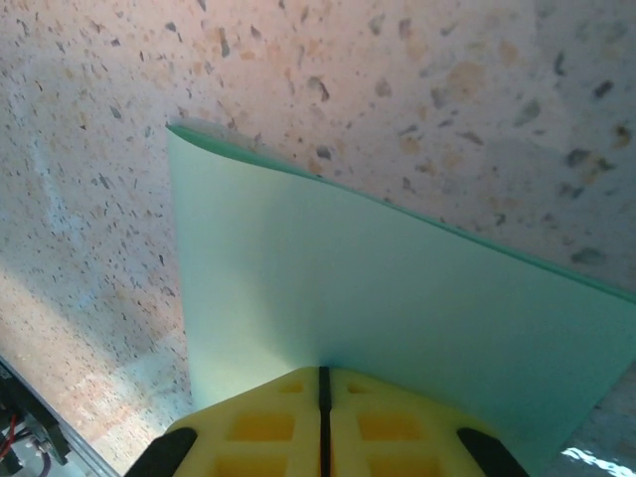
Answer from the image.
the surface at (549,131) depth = 0.05 meters
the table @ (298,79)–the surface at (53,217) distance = 0.14 meters
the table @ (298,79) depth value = 0.06 meters
